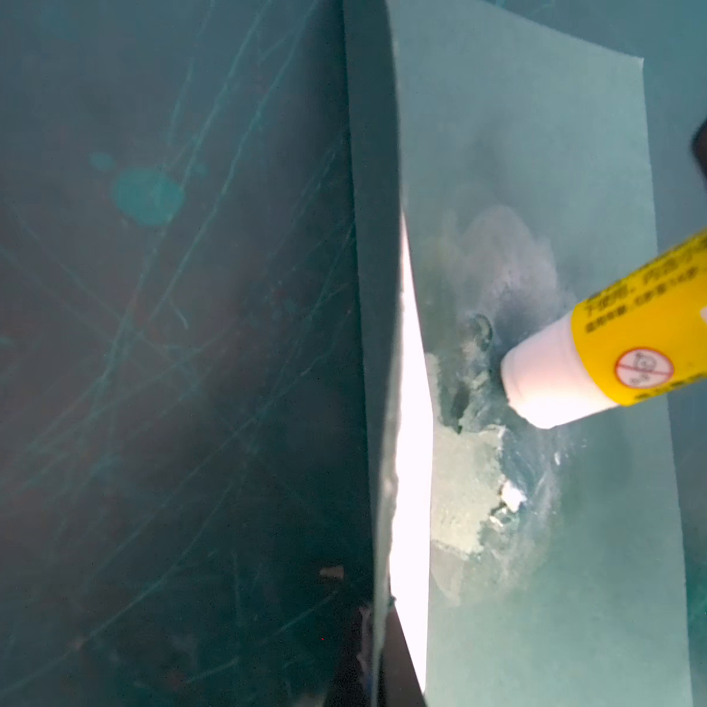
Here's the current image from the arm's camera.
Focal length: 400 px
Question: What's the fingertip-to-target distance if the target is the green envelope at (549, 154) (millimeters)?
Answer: 128mm.

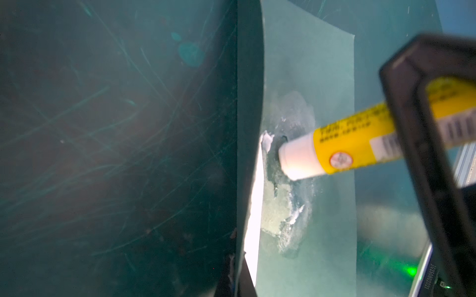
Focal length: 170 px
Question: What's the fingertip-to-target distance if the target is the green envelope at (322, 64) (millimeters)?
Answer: 136mm.

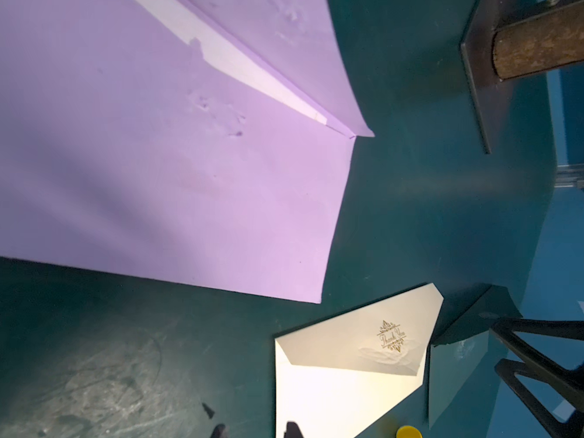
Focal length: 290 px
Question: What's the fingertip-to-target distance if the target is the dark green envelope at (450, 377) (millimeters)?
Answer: 389mm.

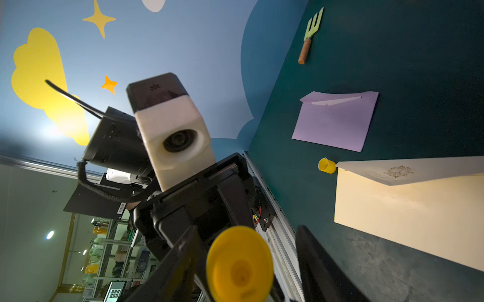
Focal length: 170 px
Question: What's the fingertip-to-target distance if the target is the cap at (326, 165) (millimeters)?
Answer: 318mm.

